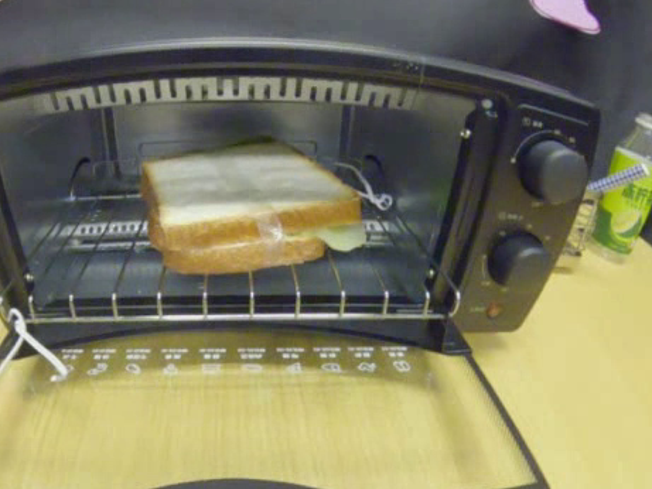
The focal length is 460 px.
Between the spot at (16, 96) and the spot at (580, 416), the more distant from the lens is the spot at (580, 416).
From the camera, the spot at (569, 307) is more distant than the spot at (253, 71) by 0.17 metres.
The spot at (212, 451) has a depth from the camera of 0.19 metres.
